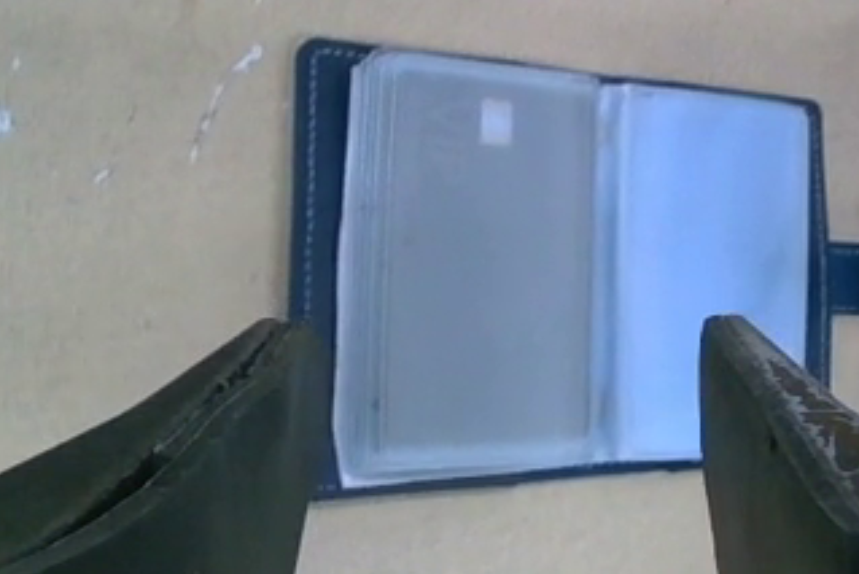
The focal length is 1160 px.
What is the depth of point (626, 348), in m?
0.29
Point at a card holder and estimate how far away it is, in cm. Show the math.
Pixel: (545, 211)
Endpoints: (632, 79), (632, 470)
Apparent size = 470 - 79 = 391 px
Actual size ≈ 9.9 cm
Depth = focal length · actual size / apparent size = 1160 · 9.9 / 391 = 29.4 cm
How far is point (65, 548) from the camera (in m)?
0.07
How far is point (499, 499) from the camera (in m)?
0.28
